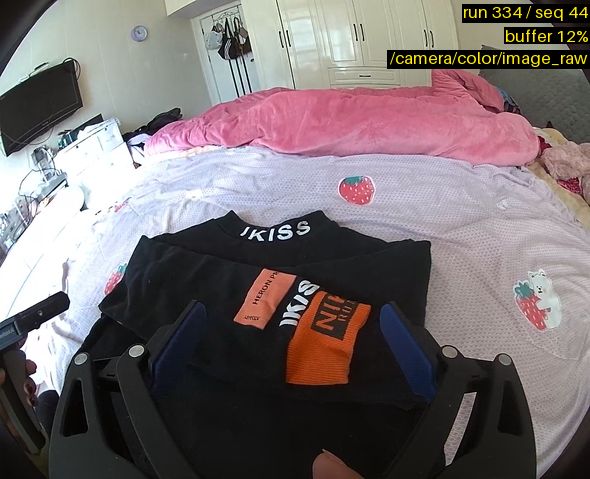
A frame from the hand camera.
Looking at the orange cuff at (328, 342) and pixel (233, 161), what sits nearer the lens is the orange cuff at (328, 342).
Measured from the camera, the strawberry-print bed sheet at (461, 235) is 238 millimeters away.
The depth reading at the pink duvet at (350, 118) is 408 millimeters.
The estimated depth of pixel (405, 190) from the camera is 326 millimeters.
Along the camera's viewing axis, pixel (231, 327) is 203 millimeters out.
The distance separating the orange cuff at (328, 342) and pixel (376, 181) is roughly 282 millimeters.
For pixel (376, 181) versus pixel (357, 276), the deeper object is pixel (376, 181).
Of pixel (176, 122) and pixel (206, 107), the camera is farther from pixel (206, 107).
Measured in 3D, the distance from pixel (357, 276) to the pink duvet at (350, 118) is 353 millimeters.
